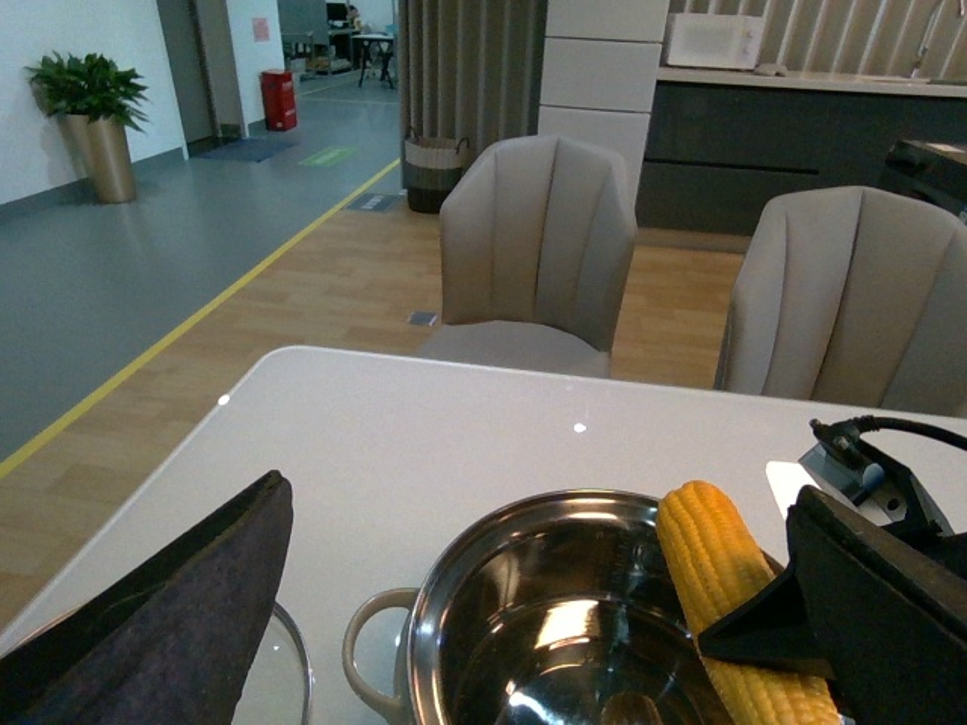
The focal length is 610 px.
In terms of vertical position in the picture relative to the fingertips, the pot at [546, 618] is further down.
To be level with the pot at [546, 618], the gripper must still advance 197 mm.
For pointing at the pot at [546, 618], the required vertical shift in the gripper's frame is down.
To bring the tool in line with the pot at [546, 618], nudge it right.
